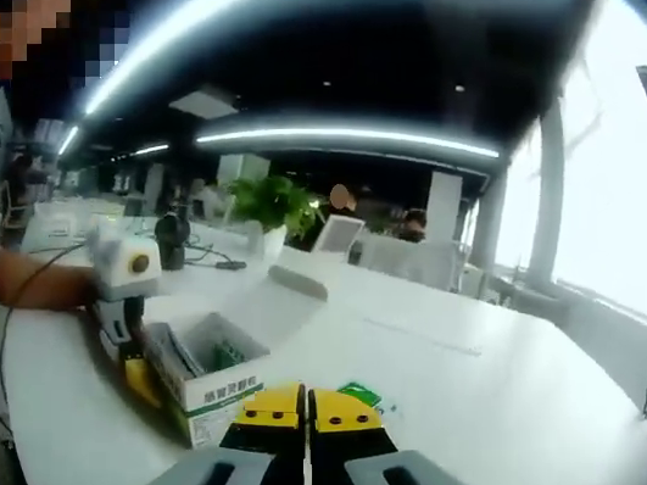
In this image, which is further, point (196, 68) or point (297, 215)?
point (196, 68)

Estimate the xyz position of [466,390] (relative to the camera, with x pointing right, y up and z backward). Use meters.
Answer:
(0.202, -0.201, -0.275)

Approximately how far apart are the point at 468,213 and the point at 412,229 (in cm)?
237.2

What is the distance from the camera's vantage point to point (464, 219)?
167.74 inches

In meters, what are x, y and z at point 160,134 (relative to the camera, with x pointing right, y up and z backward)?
(-3.142, 2.185, -3.973)

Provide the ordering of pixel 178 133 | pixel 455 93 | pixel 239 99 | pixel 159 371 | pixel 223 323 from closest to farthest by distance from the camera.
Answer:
pixel 159 371
pixel 223 323
pixel 455 93
pixel 239 99
pixel 178 133

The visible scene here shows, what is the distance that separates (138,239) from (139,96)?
4.306 meters

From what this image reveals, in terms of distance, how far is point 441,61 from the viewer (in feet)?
6.373

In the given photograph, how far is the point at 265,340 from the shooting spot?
0.192 metres

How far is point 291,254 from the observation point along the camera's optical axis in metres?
1.168

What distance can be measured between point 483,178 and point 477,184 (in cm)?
18.0

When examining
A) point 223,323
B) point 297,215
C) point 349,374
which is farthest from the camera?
point 297,215

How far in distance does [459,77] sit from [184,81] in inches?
134.18

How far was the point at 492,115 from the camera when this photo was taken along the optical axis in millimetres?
2499

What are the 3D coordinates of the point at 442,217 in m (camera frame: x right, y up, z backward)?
(2.168, 0.483, -4.323)

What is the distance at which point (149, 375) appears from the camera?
15.5cm

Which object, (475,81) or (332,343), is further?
(475,81)

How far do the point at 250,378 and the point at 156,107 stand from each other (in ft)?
15.178

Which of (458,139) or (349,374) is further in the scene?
(458,139)

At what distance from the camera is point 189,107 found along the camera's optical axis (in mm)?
3292

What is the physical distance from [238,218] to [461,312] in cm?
81.1

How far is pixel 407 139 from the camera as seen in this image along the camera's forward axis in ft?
12.107

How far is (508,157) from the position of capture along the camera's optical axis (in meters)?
3.294
